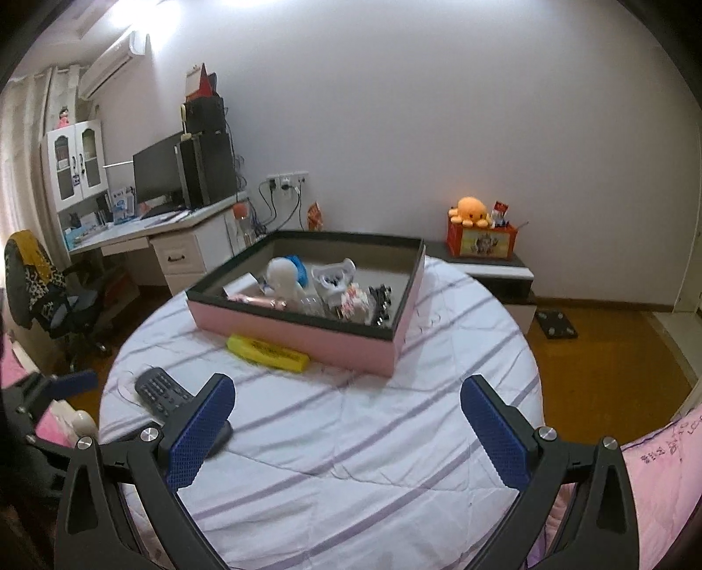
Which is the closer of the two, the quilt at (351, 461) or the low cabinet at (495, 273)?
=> Looks like the quilt.
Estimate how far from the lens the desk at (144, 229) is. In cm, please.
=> About 101.2 cm.
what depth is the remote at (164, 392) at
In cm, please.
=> The camera is 22.7 cm from the remote at (164, 392).
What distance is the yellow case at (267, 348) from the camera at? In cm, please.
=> The yellow case at (267, 348) sits about 28.7 cm away.
